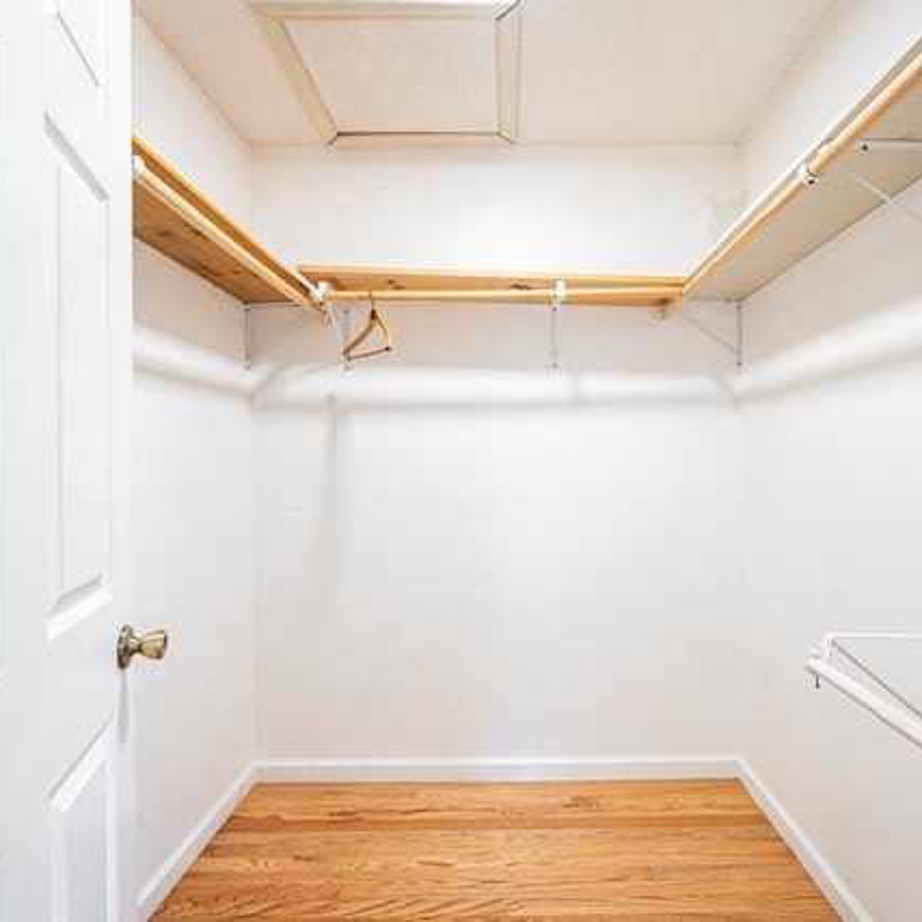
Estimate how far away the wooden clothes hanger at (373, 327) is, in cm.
192.0
